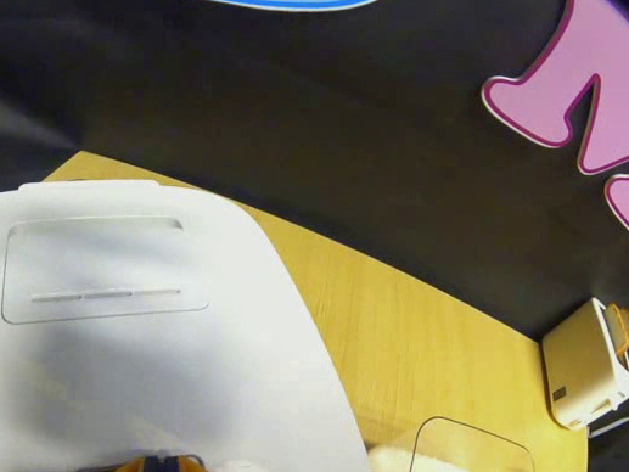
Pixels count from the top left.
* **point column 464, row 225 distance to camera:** 50.8 centimetres.
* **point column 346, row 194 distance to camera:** 51.0 centimetres.
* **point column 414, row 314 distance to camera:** 57.5 centimetres.
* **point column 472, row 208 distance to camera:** 48.0 centimetres.
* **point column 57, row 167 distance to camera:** 53.2 centimetres.
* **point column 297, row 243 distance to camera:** 57.0 centimetres.
